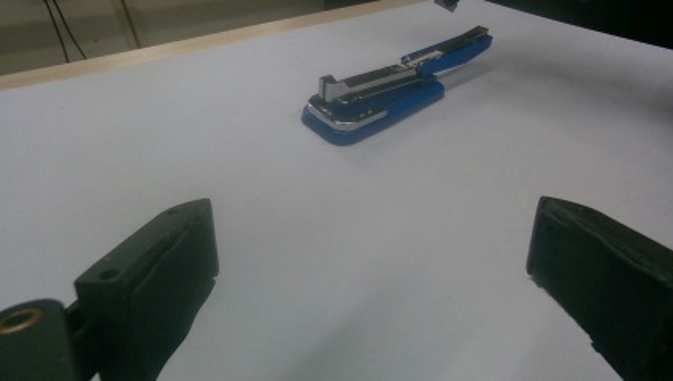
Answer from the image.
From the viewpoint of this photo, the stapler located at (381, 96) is 28.0 centimetres away.
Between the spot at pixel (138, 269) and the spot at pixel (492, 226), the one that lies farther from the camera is the spot at pixel (492, 226).
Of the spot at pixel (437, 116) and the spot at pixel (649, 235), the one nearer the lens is the spot at pixel (649, 235).
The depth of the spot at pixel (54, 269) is 17.6 centimetres.
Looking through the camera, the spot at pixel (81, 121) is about 27.2 centimetres away.
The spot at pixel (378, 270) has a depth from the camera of 18.2 centimetres.
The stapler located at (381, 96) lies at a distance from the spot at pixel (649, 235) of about 19.9 centimetres.
